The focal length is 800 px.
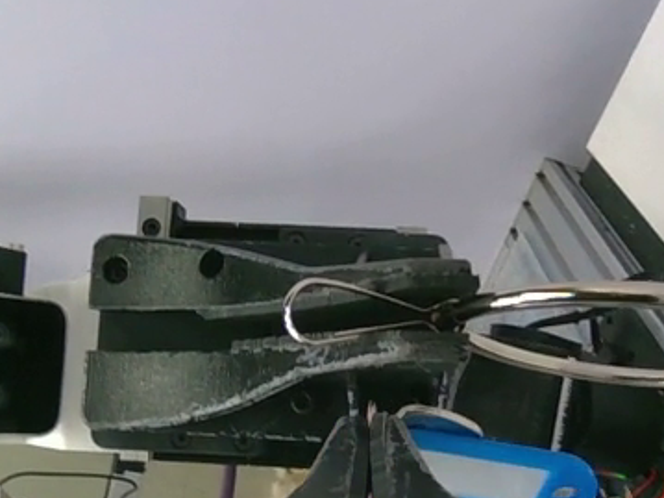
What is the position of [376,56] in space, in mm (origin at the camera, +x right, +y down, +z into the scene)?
(38, -154, 664)

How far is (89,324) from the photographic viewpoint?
245 millimetres

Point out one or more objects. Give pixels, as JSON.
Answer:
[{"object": "keyring", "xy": [655, 293]}]

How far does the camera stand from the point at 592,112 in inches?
27.49

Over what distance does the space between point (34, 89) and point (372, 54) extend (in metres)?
0.271

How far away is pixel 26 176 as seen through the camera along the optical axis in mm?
701

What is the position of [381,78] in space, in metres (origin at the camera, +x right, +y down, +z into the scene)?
(0.043, -0.138, 0.673)

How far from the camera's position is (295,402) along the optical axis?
8.11 inches

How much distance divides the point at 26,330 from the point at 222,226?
2.55 inches

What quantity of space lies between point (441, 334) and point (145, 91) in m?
0.549

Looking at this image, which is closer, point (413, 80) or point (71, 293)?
point (71, 293)

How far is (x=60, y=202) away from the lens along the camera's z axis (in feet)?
2.346

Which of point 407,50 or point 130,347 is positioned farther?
point 407,50

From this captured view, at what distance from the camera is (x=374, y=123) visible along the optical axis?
2.276 feet

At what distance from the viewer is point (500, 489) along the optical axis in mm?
199

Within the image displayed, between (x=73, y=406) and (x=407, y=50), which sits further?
(x=407, y=50)

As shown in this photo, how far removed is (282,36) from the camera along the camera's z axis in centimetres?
65.0
